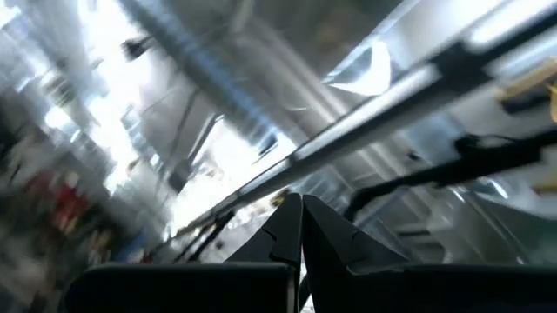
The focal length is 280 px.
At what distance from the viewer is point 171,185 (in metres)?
4.67

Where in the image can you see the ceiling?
(335,165)

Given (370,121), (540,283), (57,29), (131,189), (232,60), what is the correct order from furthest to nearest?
(131,189) > (57,29) > (232,60) > (370,121) > (540,283)

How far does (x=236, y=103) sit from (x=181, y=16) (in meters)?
0.93

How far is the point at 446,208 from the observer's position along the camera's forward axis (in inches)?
90.28

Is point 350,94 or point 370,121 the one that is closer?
point 370,121

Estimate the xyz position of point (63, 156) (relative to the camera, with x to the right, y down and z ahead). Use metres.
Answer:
(-3.107, -0.029, 3.981)

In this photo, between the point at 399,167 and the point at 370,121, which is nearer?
the point at 370,121

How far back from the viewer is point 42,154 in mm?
3850

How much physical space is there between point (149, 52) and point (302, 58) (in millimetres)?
1708

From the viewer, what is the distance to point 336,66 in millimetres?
2182

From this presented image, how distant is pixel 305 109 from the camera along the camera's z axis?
8.571ft

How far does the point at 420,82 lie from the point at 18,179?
476.3cm

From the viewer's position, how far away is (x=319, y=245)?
76mm

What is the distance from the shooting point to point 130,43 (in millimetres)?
2905

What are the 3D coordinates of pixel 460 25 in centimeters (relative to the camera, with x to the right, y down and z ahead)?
(99.6, -73.8, 154.2)

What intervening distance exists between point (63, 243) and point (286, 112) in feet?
11.47

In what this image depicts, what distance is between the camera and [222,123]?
3256 mm
